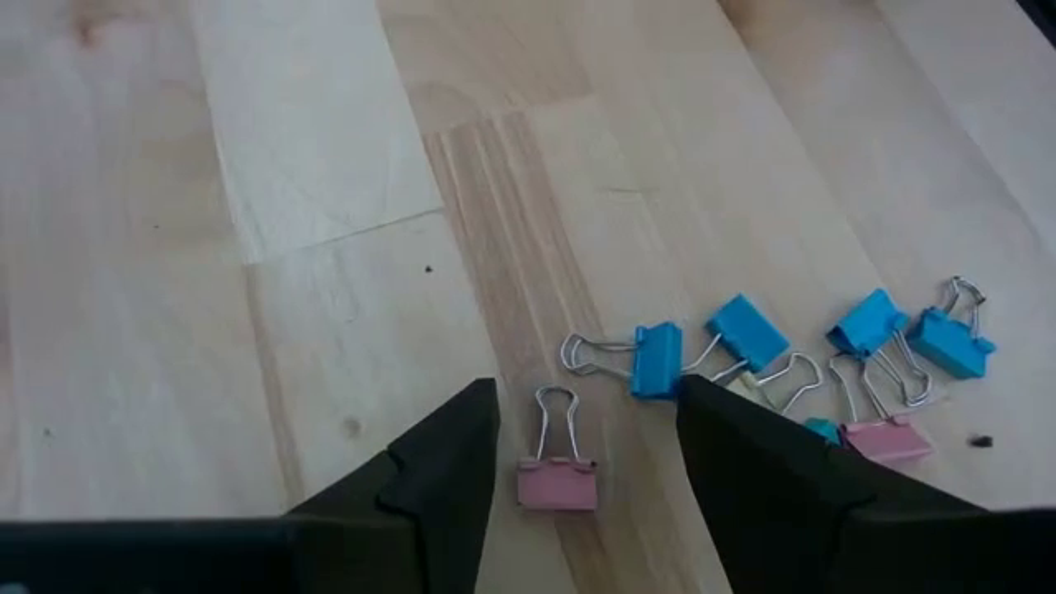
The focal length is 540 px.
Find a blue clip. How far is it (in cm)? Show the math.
Position in the image: (947, 340)
Edge pixels: (930, 308), (992, 351)
Apparent size = √((992 − 930)² + (351 − 308)²) = 75 px
Real size ≈ 1.7 cm
Depth = focal length × real size ÷ apparent size = 540 × 1.7 ÷ 75 = 12.2 cm
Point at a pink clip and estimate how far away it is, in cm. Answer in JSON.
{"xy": [555, 479], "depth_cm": 10.6}
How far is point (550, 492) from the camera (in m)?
0.105
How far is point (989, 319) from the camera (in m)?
0.127
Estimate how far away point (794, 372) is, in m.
0.119
